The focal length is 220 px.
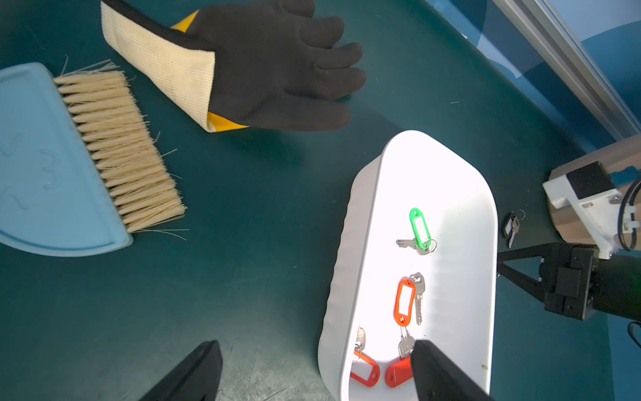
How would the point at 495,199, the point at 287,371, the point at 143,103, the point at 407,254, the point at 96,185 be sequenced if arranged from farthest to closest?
the point at 495,199 > the point at 407,254 > the point at 287,371 > the point at 143,103 > the point at 96,185

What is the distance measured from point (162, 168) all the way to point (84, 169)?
0.043 meters

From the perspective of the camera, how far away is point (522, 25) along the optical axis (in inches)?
12.04

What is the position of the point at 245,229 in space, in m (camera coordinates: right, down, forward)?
(-0.061, 0.013, 0.190)

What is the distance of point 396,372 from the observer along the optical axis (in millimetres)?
230

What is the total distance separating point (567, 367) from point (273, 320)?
1.764ft

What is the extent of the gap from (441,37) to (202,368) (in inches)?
17.73

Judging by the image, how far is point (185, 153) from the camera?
0.581ft

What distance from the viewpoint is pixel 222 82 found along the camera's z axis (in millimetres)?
177

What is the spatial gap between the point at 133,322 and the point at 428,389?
181 mm

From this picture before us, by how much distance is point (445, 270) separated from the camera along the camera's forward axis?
25.7 cm

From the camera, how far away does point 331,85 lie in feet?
0.719

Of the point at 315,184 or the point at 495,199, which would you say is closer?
the point at 315,184

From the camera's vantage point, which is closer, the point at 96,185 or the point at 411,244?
the point at 96,185

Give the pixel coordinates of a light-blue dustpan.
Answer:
(41, 162)

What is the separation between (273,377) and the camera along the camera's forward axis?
0.612 ft

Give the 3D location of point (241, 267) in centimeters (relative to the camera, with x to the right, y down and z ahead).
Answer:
(-6.2, 4.2, 18.6)

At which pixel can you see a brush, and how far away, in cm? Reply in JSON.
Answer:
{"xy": [117, 149], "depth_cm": 15.5}

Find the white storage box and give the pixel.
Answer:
[360, 242]

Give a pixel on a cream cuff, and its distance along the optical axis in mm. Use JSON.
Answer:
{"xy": [167, 68], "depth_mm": 157}

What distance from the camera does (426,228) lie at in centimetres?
26.5
